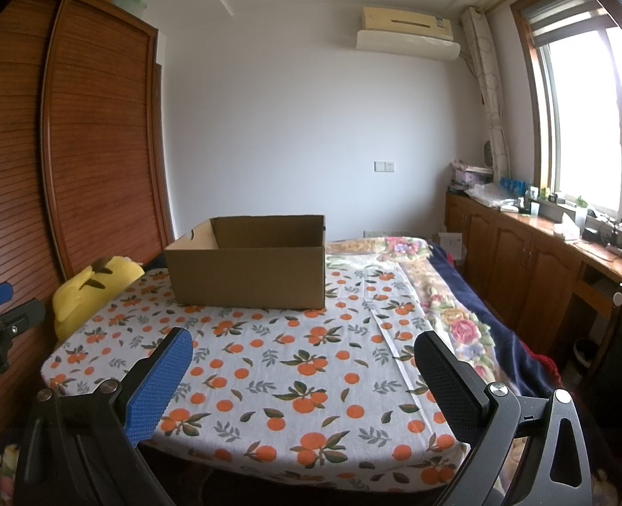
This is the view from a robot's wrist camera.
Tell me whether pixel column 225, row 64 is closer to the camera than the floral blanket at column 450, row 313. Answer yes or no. No
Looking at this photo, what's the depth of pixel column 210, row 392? 29.6 cm
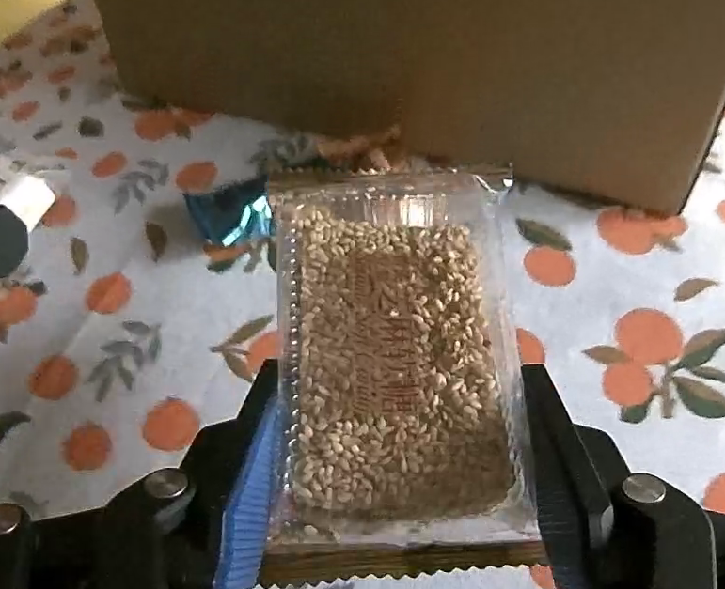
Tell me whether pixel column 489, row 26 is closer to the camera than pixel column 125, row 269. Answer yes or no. Yes
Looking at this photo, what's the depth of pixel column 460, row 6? 18.7 cm
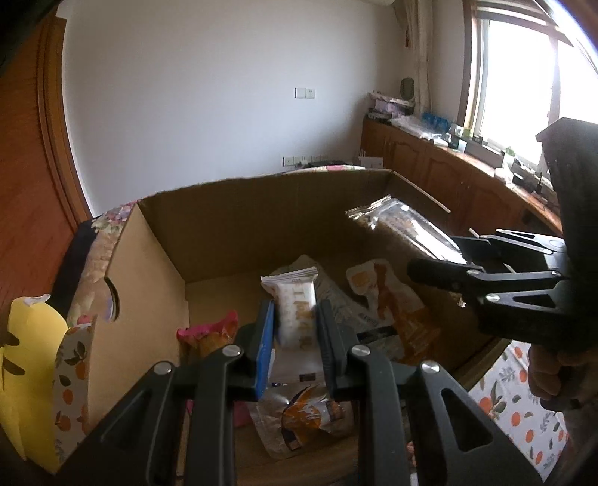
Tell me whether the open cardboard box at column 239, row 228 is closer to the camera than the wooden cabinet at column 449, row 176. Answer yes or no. Yes
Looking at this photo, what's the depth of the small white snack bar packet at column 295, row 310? 11.3 cm
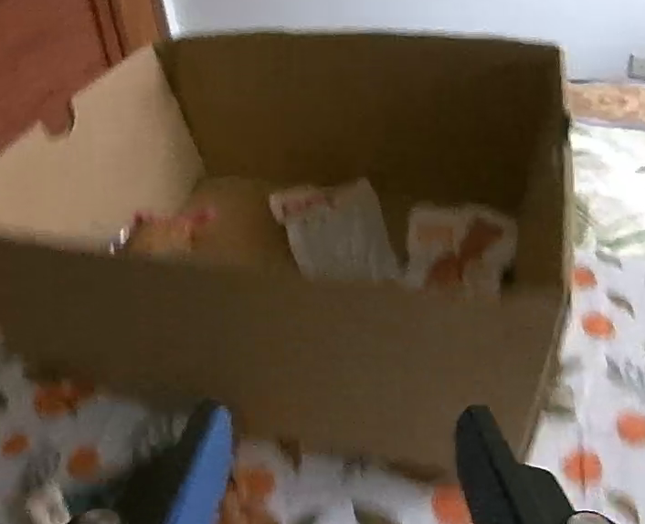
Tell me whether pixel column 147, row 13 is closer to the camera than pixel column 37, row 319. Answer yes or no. No
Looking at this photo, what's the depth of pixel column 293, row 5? 195.0 cm
